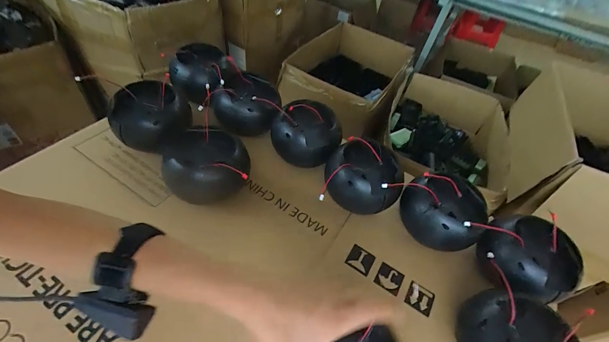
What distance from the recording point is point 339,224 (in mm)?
498

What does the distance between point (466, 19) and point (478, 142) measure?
5.093 ft

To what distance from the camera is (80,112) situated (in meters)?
1.018

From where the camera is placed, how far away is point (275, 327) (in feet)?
0.886

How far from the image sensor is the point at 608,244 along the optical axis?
2.365ft

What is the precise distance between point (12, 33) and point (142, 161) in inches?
31.76

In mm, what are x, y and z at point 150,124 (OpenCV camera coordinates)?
(-259, -79, 493)

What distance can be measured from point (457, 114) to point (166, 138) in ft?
4.468

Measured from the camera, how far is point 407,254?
0.477 metres

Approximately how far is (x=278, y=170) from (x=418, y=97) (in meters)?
1.068

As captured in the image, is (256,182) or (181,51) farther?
(181,51)

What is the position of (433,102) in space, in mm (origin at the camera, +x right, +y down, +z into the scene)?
(615, -325, 1392)

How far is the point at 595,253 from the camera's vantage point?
2.441ft

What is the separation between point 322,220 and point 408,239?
0.473 ft

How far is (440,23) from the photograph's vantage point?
1.599 m

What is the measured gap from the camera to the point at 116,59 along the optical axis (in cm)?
100.7

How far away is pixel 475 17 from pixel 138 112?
8.588 ft

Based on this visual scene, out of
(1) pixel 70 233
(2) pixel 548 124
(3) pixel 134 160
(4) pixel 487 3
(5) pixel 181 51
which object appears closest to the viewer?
(1) pixel 70 233

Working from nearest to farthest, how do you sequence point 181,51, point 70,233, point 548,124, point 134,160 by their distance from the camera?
point 70,233 < point 134,160 < point 181,51 < point 548,124

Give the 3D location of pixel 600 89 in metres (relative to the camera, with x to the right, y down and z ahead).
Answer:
(1.541, -0.424, 1.527)

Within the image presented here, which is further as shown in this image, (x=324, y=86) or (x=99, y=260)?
(x=324, y=86)

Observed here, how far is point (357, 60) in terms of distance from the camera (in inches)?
59.15

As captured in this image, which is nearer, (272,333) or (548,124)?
(272,333)
